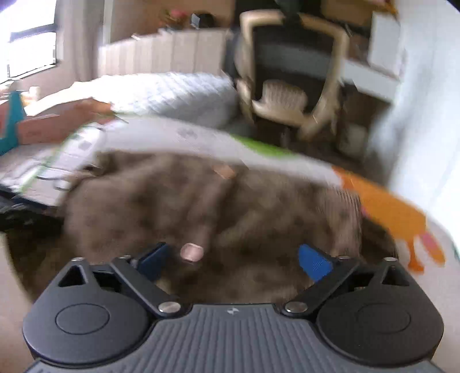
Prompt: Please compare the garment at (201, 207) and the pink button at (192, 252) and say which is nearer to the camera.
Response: the pink button

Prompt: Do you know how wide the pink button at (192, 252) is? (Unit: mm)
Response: 17 mm

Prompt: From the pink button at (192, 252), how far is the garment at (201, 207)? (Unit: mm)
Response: 37 mm

